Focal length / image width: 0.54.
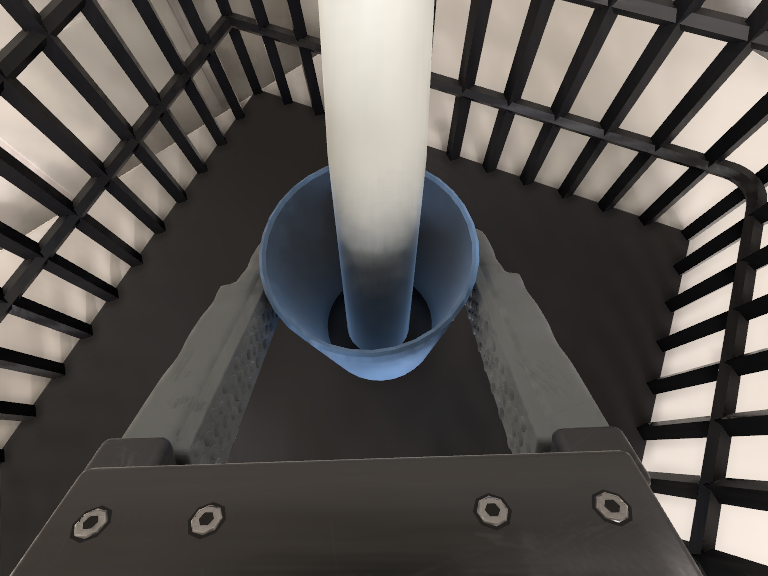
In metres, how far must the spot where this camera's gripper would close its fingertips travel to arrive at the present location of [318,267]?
0.025

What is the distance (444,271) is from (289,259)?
0.193 feet

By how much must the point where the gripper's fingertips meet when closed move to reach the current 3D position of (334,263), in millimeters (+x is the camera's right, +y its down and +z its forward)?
(-17, 4, 17)

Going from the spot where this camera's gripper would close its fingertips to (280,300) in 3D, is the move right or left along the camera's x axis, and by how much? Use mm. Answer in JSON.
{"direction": "left", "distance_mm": 27}

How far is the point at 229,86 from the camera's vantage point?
282mm

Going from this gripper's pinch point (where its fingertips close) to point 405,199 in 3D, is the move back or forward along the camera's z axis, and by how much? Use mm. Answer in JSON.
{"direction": "back", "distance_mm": 53}

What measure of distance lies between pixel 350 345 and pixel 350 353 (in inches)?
3.33

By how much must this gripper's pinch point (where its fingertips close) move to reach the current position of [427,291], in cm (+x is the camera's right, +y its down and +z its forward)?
(2.5, 1.6, 2.9)

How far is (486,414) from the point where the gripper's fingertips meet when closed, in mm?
118

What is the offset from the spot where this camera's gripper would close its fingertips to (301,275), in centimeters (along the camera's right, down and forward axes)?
(-2.7, 0.9, -0.6)

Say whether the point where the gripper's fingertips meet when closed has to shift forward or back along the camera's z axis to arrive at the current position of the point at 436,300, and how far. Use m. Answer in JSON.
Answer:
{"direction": "forward", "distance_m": 0.019}

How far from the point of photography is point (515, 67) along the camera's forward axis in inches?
8.28

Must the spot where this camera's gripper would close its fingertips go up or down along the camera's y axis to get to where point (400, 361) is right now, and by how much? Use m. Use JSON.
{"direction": "down", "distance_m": 0.038}

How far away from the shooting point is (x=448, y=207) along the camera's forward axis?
0.450ft

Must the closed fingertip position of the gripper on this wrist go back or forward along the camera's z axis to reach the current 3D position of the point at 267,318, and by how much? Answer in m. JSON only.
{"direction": "back", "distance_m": 0.037}

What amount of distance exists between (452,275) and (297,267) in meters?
0.057

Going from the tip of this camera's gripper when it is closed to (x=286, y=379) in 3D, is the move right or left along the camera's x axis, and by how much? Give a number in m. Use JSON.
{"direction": "left", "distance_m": 0.050}

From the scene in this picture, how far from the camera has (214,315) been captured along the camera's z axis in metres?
0.116

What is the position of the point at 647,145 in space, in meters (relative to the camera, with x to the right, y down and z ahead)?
(0.134, -0.073, 0.216)

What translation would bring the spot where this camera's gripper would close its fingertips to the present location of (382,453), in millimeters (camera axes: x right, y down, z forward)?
(4, 101, 55)
